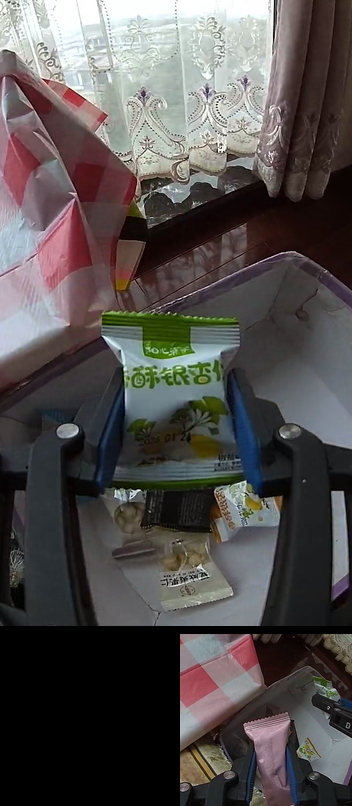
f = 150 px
With the pink snack bar at (273, 758) set to zero depth, the box at (351, 768) sits at 18.6 cm.
Along the camera's viewing axis, the spot at pixel (327, 758) is 41.7 cm out.
The distance between the lens and the spot at pixel (297, 772) is 8.3 cm.
The spot at pixel (310, 653) has a depth from the camera of 164.9 cm.
In the depth comparison of the spot at pixel (181, 689) and the spot at pixel (321, 745), the closer one is the spot at pixel (181, 689).
The Euclidean distance from the box at (351, 768) to the pink snack bar at (273, 758) measures 27.9 cm.
